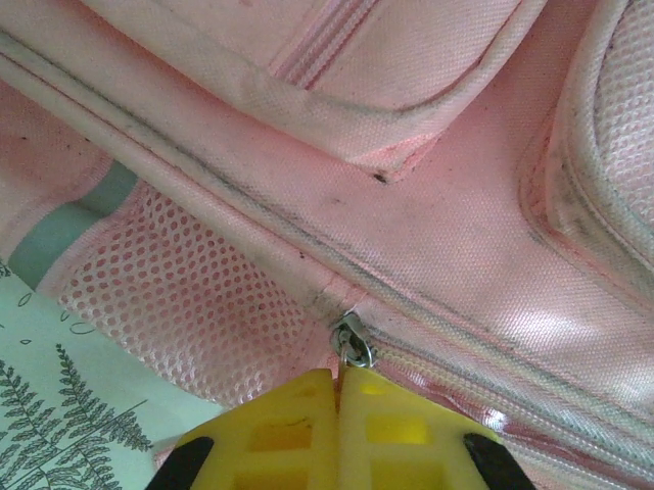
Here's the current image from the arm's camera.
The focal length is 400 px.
From the look of it, the point at (x=177, y=359) is 11.9 centimeters from the camera.
The range from the camera to the point at (x=114, y=468) is 13.8 centimeters.
Of the two, the point at (x=37, y=463) and the point at (x=589, y=98), the farther is the point at (x=37, y=463).
Between the leaf-printed tablecloth at (x=51, y=408) and the point at (x=425, y=426), the lens is nearest to the point at (x=425, y=426).
